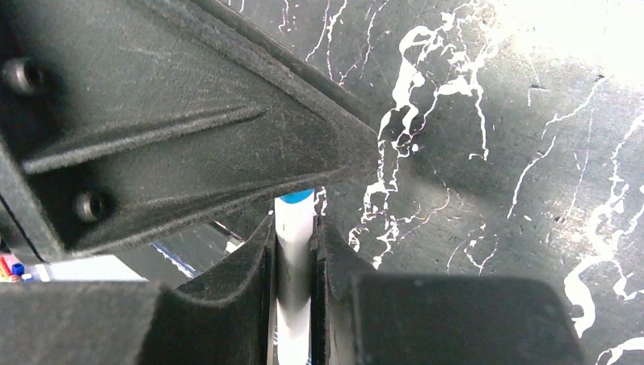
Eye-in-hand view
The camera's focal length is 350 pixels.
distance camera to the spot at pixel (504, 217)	21.8 cm
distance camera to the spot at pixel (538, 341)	3.1 cm
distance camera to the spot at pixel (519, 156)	20.6 cm
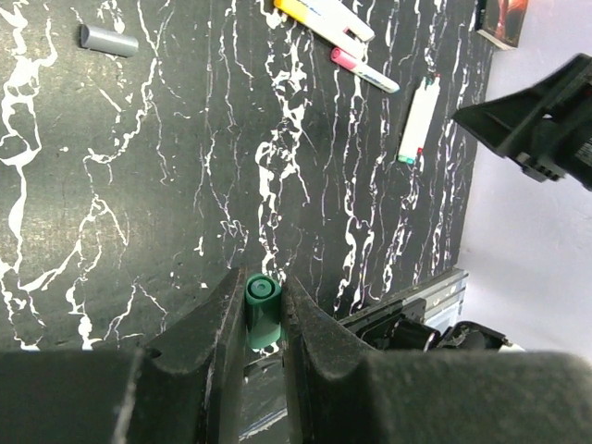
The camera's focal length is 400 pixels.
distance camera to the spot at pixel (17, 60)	20.0 cm
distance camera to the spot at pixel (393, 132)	50.5 cm
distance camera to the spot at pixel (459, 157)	68.2 cm
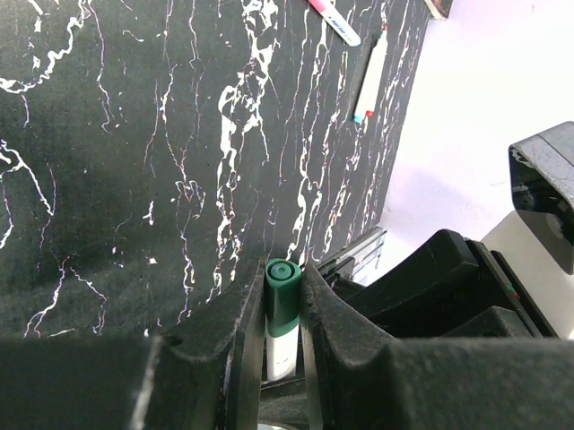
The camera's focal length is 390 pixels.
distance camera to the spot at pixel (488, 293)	15.6 cm
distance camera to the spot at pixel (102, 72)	19.0 cm
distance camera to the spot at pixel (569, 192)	12.1 cm
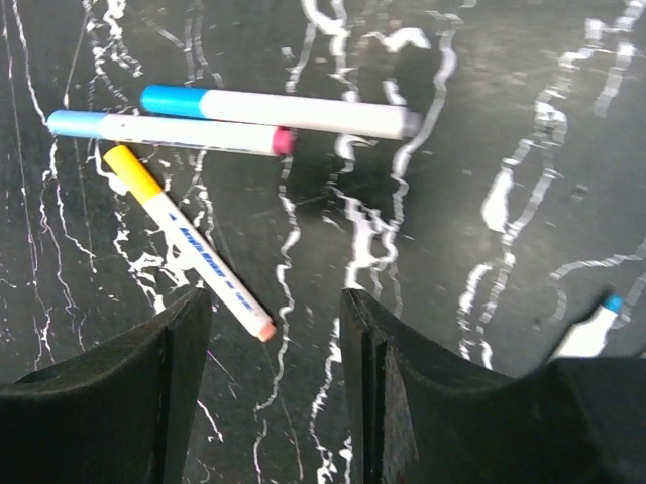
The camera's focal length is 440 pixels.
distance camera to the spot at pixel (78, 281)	25.1 cm
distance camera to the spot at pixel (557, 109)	17.3 cm
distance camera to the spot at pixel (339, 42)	18.0 cm
